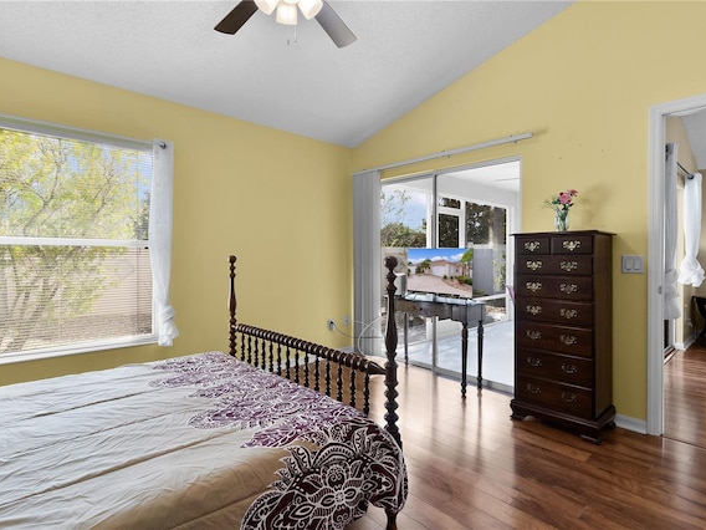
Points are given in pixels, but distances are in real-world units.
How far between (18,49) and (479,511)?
12.8 ft

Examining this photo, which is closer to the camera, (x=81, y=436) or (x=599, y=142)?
(x=81, y=436)

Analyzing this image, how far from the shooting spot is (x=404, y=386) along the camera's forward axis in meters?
3.63

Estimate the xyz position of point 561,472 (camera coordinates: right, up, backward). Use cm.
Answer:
(116, -116, -218)

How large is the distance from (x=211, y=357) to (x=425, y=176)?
2832 millimetres

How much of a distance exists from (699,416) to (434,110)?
3373mm

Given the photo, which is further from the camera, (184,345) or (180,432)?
(184,345)

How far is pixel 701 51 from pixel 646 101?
36 centimetres

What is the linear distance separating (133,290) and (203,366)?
1348 mm

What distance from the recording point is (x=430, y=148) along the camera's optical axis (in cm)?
396

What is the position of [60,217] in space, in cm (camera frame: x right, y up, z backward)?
(-211, 35, -281)

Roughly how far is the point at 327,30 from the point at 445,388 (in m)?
2.98

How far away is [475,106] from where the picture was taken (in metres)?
3.58

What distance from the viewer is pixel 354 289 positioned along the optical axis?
4.68 meters

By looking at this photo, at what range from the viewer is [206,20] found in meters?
2.61

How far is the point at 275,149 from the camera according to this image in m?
4.07

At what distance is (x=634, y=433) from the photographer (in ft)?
8.72

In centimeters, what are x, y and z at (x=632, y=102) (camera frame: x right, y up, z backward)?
(195, 114, -272)

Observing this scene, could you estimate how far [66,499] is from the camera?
1049 mm

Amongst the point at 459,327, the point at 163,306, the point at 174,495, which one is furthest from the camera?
the point at 459,327

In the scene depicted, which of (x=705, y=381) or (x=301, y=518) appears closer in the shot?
(x=301, y=518)

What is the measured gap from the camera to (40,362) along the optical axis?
275cm

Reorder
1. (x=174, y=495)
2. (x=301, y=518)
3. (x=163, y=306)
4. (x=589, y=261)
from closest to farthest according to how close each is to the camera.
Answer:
(x=174, y=495) < (x=301, y=518) < (x=589, y=261) < (x=163, y=306)
